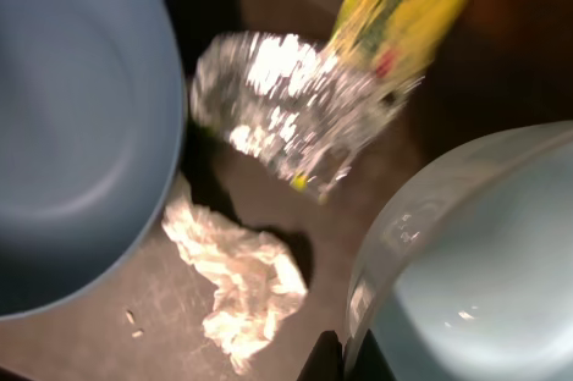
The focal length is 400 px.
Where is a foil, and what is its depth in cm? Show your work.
Position in the image: (297, 109)
Edge pixels: (209, 47), (361, 148)
Size in pixels = √((361 − 209)² + (148 − 47)²) = 182 px
True size ≈ 9.4 cm
Distance from the camera = focal length × true size ÷ size in pixels = 400 × 9.4 ÷ 182 = 20.7 cm
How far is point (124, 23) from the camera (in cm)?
20.5
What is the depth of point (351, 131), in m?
0.207
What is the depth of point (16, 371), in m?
0.236
